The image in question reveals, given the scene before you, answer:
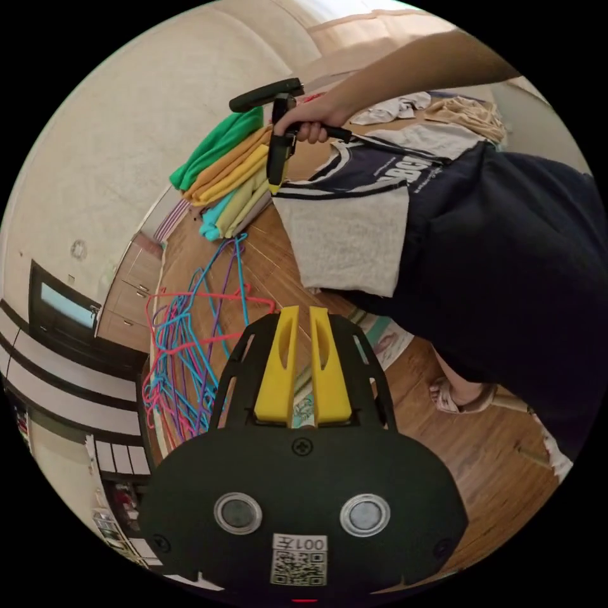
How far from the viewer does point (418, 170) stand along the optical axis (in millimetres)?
227

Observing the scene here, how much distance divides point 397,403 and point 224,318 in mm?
675

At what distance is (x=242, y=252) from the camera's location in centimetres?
40.6

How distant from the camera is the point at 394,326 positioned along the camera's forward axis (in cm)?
23.7

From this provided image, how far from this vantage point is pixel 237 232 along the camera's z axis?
0.438 m

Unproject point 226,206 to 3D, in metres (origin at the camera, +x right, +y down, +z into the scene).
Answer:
(-0.211, -0.261, 0.388)

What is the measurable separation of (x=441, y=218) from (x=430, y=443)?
0.751 meters

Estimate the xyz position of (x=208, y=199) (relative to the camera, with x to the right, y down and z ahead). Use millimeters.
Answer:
(-239, -258, 342)

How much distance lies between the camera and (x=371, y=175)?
28.1 cm

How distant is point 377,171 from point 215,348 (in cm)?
46.9

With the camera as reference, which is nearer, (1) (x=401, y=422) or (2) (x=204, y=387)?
(2) (x=204, y=387)

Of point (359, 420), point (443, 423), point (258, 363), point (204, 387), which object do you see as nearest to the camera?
point (359, 420)

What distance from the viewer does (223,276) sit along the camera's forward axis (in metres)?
0.407

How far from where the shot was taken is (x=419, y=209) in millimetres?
194

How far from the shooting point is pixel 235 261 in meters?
0.400

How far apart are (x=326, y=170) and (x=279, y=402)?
48.9cm

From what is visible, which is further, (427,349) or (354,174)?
(427,349)

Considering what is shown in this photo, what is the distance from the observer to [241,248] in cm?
41.5

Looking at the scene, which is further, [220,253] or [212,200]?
[220,253]

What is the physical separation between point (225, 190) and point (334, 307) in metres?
0.387

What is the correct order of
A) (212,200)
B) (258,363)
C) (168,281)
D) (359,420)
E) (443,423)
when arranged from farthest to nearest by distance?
(168,281), (443,423), (212,200), (258,363), (359,420)

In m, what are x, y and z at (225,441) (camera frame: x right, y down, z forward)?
(-0.027, 0.044, 0.045)

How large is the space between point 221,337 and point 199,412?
0.138m
